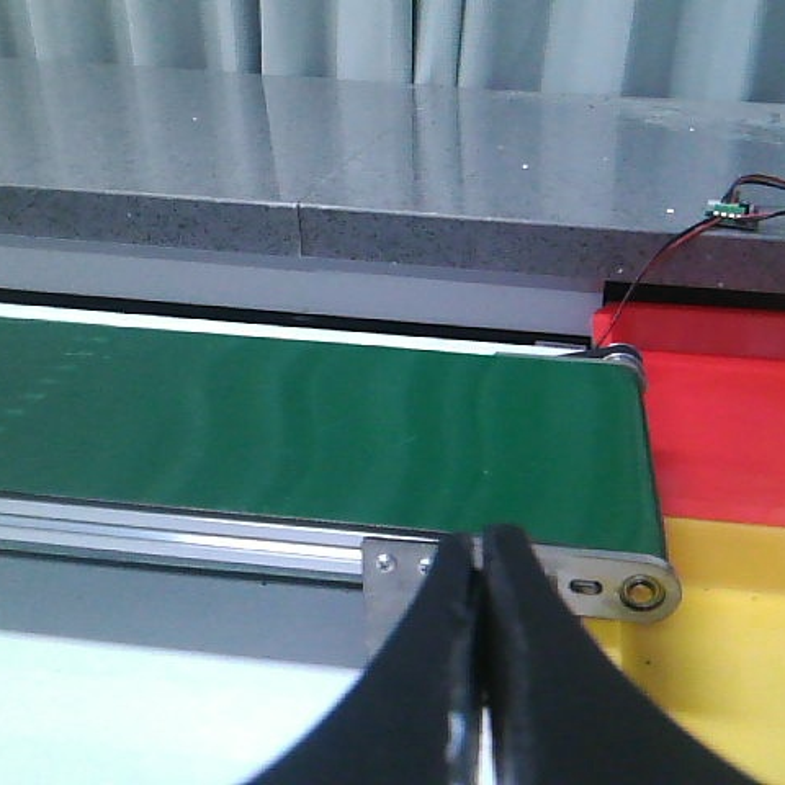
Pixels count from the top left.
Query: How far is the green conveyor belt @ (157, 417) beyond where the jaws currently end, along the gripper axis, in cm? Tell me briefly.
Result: Something like 23 centimeters.
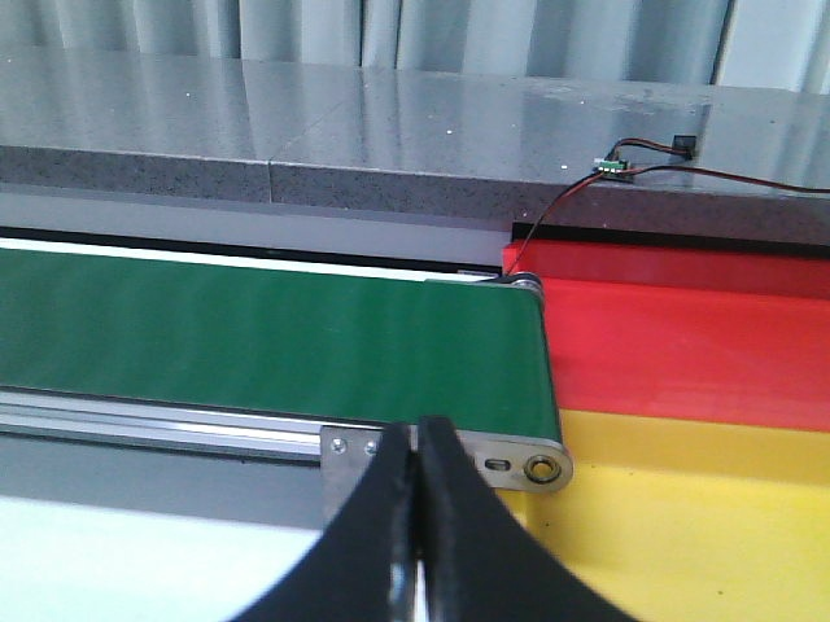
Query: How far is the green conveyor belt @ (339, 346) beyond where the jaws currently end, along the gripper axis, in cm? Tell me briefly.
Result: Something like 22 centimeters.
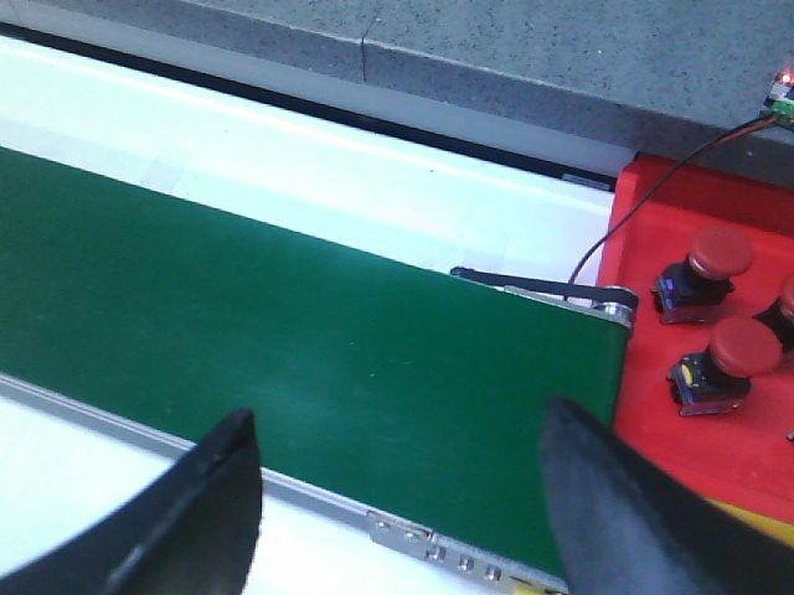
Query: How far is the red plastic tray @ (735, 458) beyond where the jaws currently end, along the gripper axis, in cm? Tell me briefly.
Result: Something like 23 centimeters.
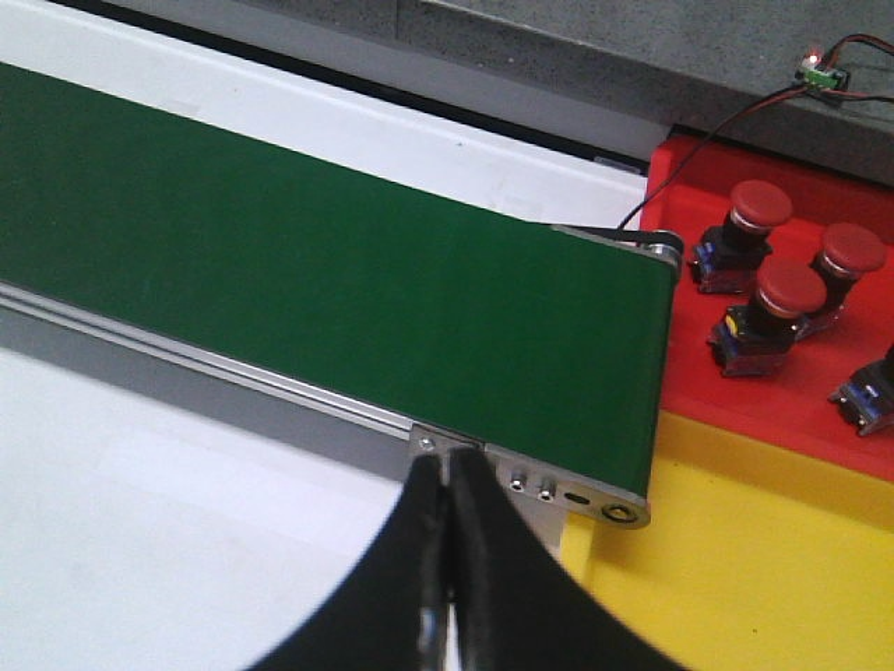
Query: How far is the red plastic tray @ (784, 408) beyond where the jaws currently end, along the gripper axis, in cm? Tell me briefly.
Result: Something like 28 centimeters.
